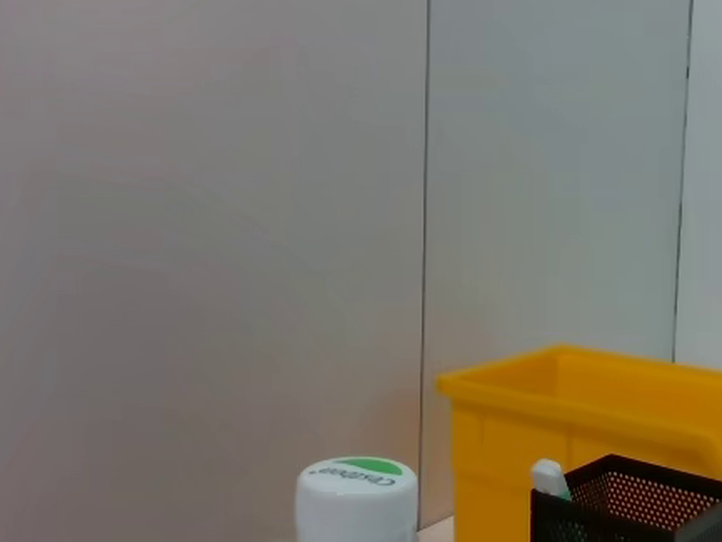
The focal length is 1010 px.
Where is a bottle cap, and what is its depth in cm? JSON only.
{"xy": [355, 502], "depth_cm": 24.7}
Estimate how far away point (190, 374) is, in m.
0.515
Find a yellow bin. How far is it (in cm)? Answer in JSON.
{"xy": [571, 406], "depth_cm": 55.9}
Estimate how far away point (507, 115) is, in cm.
73.0
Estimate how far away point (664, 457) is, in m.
0.530
